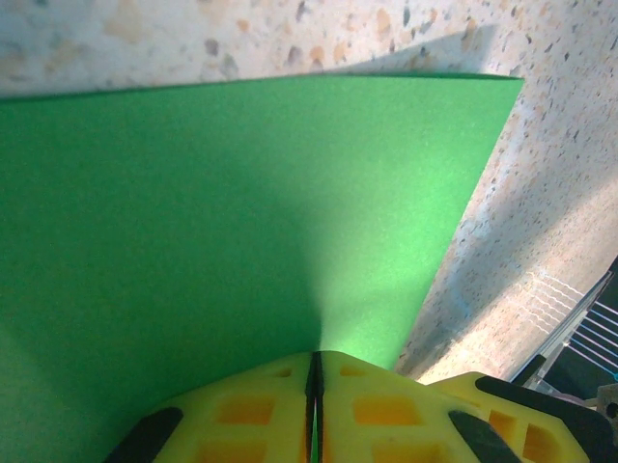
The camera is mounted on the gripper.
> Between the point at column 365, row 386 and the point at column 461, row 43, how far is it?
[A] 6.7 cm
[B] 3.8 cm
[A] 6.7 cm
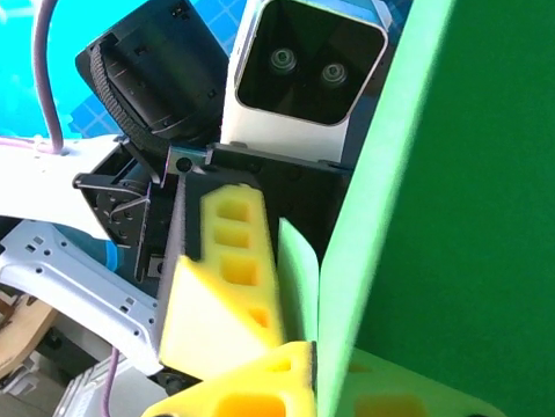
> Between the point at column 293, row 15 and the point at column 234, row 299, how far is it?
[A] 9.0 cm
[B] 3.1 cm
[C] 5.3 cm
[A] 9.0 cm
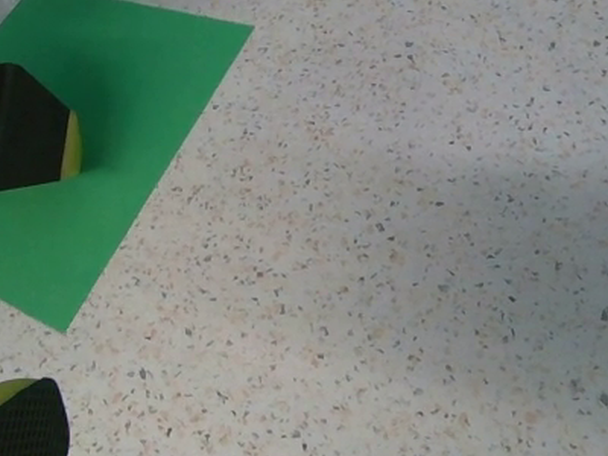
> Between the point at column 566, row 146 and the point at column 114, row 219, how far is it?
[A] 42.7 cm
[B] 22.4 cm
[B] 22.4 cm
